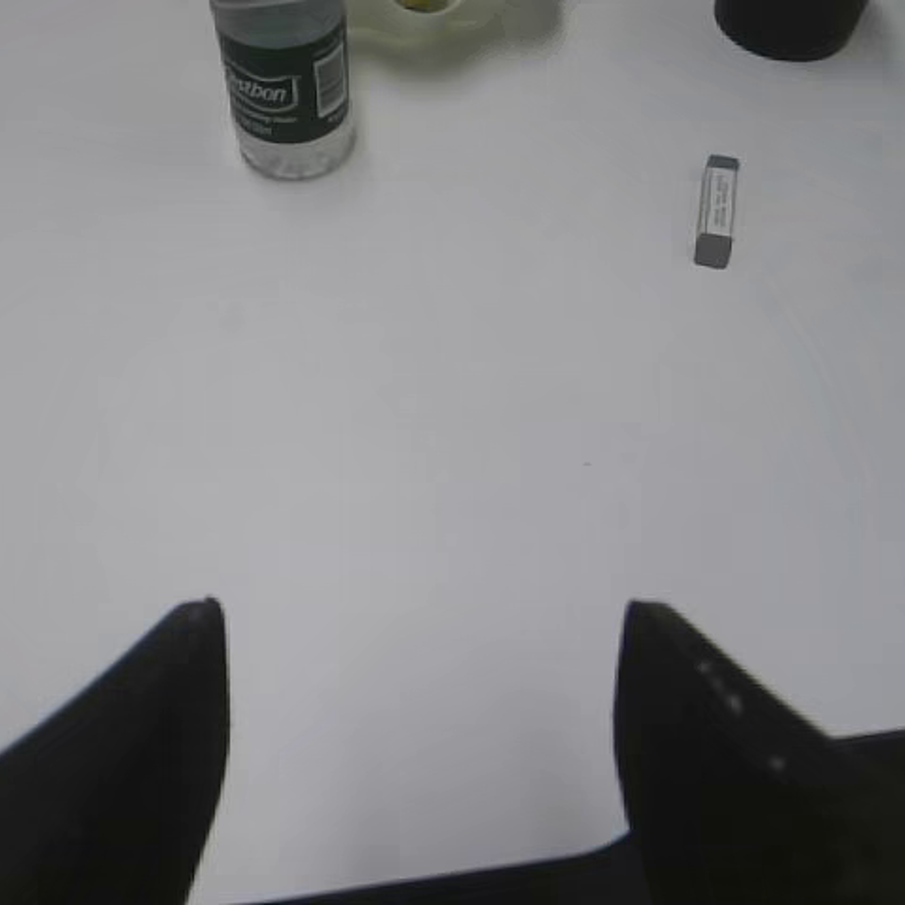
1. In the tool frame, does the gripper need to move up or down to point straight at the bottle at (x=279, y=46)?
Up.
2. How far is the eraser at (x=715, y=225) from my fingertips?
About 370 millimeters.
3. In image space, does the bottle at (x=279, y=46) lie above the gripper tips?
Yes.
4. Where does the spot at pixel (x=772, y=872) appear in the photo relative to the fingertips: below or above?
Below.
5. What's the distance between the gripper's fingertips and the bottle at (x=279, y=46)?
approx 344 millimeters
